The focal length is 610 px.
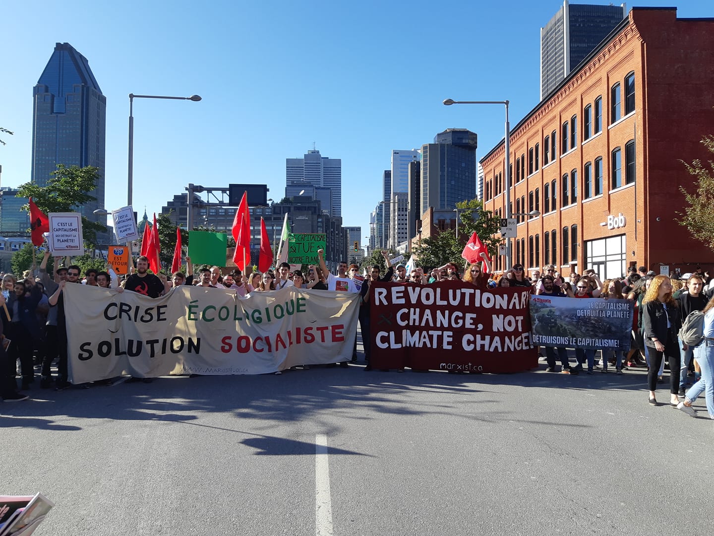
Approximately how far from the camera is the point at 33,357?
939 centimetres

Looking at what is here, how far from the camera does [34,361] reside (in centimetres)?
1085

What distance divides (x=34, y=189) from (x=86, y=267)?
1660 centimetres

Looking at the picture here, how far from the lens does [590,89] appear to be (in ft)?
105

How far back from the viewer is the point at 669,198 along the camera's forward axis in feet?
83.6

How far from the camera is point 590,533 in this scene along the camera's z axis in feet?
12.6

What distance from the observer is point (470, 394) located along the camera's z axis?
27.8 feet

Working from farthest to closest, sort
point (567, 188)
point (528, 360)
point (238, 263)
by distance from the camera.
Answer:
point (567, 188)
point (238, 263)
point (528, 360)

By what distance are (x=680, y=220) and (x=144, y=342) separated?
901 inches

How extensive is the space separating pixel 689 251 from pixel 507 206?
24.8 feet

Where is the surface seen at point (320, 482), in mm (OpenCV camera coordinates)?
(-284, 1671, 4746)

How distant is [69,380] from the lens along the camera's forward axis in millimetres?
9406

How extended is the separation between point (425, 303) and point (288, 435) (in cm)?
525

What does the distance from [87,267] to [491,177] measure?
116 ft

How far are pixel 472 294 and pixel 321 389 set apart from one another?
3.59 metres

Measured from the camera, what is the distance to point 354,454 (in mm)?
5488

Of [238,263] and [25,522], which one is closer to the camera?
[25,522]

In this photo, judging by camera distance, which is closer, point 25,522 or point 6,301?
point 25,522

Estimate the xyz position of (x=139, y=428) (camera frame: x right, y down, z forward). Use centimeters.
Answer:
(-233, 171, 651)

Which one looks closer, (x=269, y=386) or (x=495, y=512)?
(x=495, y=512)

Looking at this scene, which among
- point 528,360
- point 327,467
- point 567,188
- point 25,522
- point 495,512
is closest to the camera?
point 25,522

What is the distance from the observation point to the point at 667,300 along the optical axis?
796 centimetres

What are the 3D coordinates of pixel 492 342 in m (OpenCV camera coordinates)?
(2.37, 1.30, 10.65)
